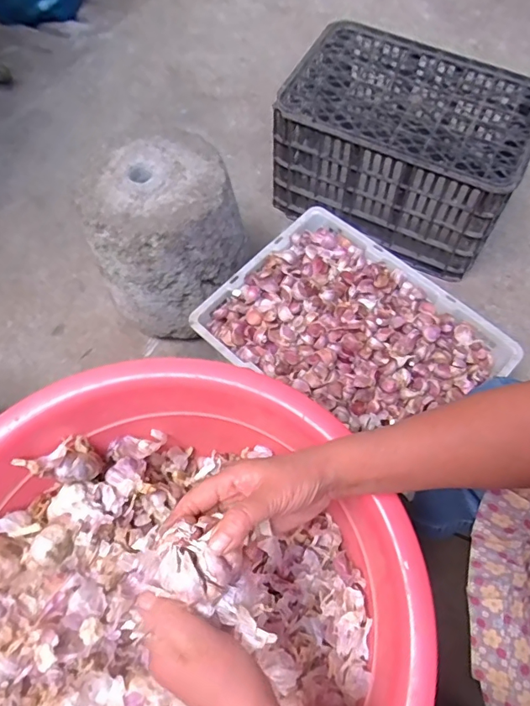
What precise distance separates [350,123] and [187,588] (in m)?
0.897

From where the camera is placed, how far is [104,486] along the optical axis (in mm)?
539

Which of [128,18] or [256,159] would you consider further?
[128,18]

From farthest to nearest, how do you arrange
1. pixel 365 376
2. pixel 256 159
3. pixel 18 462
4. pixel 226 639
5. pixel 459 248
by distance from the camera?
pixel 256 159 > pixel 459 248 > pixel 365 376 > pixel 18 462 > pixel 226 639

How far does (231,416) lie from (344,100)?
0.743m

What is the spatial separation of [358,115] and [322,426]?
0.734 meters

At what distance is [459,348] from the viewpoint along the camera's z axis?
83.9 cm

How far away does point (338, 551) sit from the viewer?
52.1 centimetres

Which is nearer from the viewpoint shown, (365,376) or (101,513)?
(101,513)

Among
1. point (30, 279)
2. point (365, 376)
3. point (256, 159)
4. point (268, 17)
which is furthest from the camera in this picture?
point (268, 17)

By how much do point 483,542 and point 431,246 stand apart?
2.280 feet

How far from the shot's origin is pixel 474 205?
35.99 inches

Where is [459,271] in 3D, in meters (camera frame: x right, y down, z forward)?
(0.431, -0.179, 1.061)

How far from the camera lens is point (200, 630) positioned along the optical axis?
0.322 metres

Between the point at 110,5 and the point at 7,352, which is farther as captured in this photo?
the point at 110,5

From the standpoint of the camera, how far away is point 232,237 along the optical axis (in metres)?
0.886

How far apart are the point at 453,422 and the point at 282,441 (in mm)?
203

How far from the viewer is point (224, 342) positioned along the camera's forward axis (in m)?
0.843

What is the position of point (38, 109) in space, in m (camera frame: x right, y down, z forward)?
(-0.582, -0.625, 1.327)

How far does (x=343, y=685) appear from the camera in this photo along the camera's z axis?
0.440 metres

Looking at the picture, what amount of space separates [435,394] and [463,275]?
40.2cm

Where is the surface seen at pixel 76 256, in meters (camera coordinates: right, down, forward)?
(-0.419, -0.213, 1.124)

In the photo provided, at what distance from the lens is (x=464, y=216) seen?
0.941 metres
